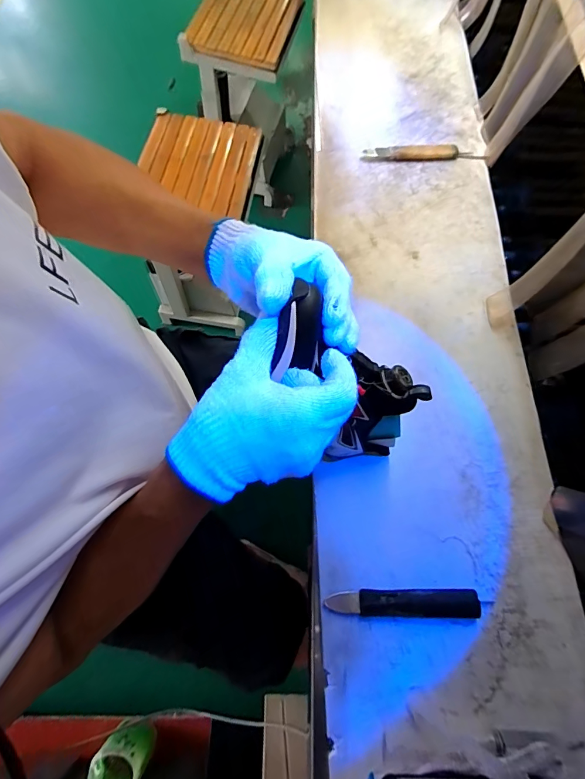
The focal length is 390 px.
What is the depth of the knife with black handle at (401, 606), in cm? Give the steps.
Endpoints: (323, 603), (481, 603)
True size ≈ 17.4 cm
Apparent size = 481 − 323 = 158 px
Distance from the camera = focal length × true size / apparent size = 390 × 17.4 / 158 = 42.9 cm
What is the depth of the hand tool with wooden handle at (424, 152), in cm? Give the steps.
Endpoints: (361, 158), (485, 155)
True size ≈ 21.3 cm
Apparent size = √((485 − 361)² + (158 − 155)²) = 124 px
Distance from the camera = focal length × true size / apparent size = 390 × 21.3 / 124 = 67.0 cm
